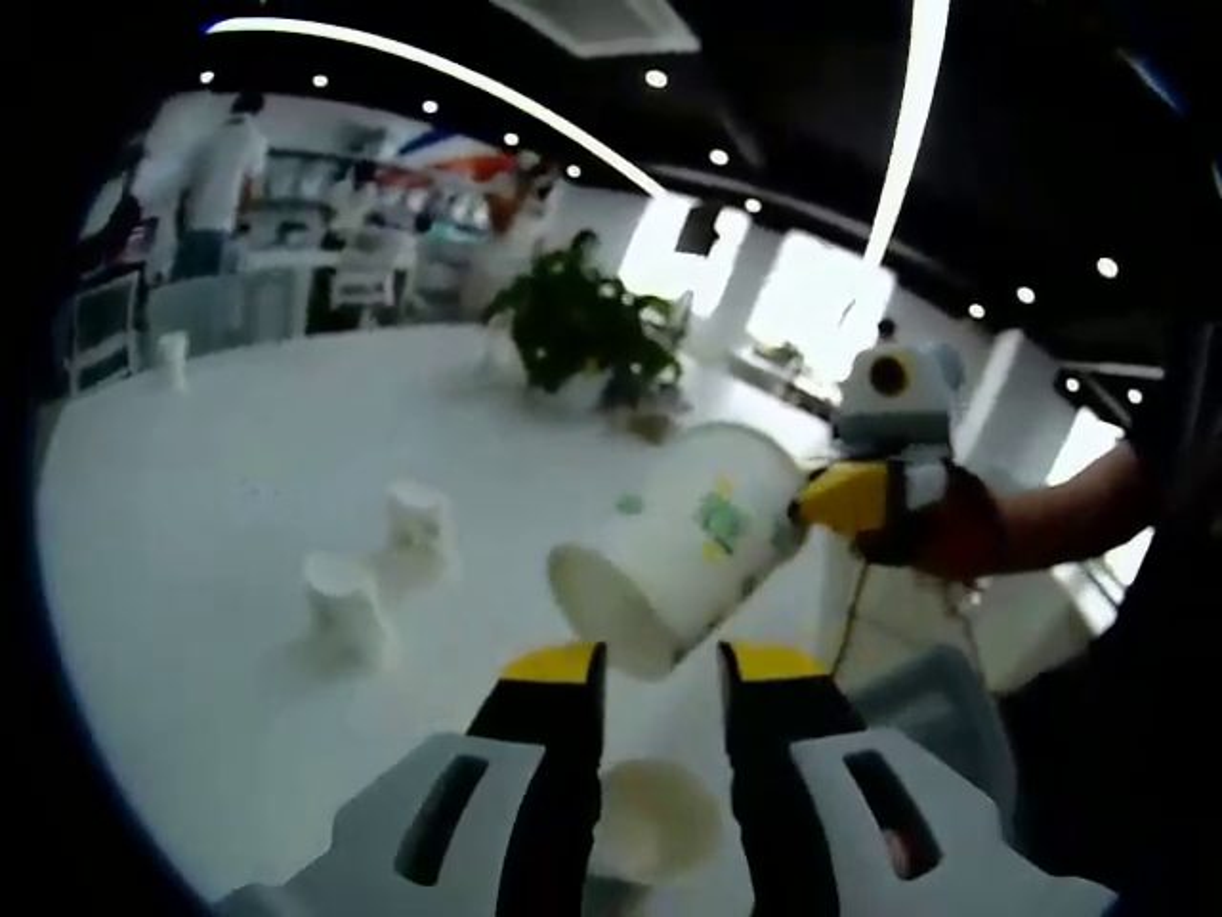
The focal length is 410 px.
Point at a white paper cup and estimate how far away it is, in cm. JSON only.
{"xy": [655, 801], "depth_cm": 14.9}
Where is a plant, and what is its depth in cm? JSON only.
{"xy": [579, 323], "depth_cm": 63.0}
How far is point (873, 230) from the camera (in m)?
3.30
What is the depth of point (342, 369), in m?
0.60
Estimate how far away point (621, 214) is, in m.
4.80
